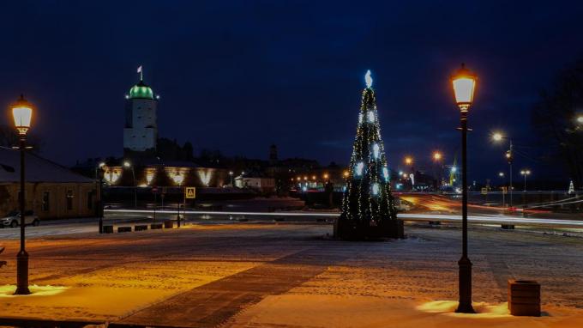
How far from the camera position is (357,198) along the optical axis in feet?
91.9

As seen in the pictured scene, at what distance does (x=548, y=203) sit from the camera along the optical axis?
61.5m

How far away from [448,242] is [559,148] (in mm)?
25263

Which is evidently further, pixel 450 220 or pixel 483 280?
pixel 450 220

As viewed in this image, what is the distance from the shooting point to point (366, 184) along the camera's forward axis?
27.8m

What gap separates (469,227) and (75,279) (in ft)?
106

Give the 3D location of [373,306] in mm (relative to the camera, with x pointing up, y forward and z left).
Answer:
(-2680, 11102, -1547)

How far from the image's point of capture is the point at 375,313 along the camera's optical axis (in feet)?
34.1

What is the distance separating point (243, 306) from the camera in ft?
37.1

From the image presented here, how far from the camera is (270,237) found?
98.5 feet

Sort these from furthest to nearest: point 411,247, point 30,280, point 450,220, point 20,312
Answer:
1. point 450,220
2. point 411,247
3. point 30,280
4. point 20,312

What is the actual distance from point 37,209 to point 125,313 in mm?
44787

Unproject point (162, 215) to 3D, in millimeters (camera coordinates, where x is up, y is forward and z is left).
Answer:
(-5420, 61406, 13482)

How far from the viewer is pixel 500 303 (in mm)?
11484

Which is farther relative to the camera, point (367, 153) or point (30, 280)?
point (367, 153)

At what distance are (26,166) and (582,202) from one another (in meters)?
49.2

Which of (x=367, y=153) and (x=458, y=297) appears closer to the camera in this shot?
(x=458, y=297)

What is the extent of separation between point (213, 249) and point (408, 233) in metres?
13.2

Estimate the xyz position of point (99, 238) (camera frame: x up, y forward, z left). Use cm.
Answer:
(-407, 3225, 1052)

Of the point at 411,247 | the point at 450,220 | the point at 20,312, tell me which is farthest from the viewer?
the point at 450,220

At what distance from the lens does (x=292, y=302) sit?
11.5 metres

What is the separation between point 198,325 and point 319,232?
25.0 meters

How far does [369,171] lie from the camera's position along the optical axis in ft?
91.5
